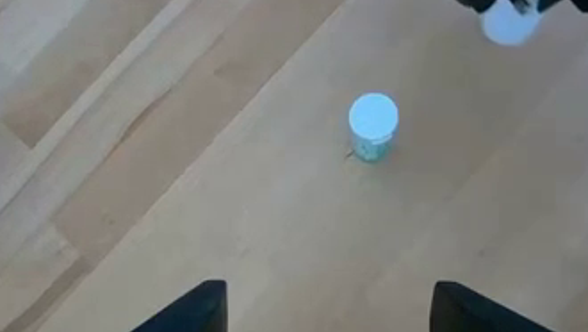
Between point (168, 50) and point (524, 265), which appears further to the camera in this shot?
point (168, 50)

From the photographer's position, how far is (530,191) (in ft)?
1.19

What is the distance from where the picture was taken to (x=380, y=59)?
1.287 feet

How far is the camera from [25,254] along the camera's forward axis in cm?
38.7

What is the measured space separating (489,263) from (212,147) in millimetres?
193

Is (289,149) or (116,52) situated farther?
(116,52)

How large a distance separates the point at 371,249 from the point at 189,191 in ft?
0.41

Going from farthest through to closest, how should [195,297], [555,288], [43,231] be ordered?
[43,231]
[555,288]
[195,297]

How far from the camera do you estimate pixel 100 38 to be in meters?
0.42

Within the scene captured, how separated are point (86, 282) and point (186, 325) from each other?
1.068 feet

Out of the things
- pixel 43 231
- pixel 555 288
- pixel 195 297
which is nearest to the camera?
pixel 195 297

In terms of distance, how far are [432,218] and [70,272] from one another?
24.2 centimetres

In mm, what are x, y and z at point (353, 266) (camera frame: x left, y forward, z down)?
(-37, 363, 64)

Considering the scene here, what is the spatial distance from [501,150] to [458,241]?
6.4 cm

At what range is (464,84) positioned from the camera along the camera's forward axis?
0.38 meters

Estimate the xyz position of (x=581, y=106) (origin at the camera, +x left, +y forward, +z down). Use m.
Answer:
(-0.181, 0.372, -0.037)

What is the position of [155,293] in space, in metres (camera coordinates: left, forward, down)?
(0.091, 0.372, 0.084)

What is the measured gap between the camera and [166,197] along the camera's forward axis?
0.39 metres

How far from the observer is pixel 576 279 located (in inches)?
13.71

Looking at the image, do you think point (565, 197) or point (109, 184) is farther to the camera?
point (109, 184)

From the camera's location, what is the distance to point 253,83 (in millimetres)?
398

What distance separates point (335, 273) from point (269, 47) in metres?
0.16

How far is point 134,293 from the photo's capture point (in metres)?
0.37
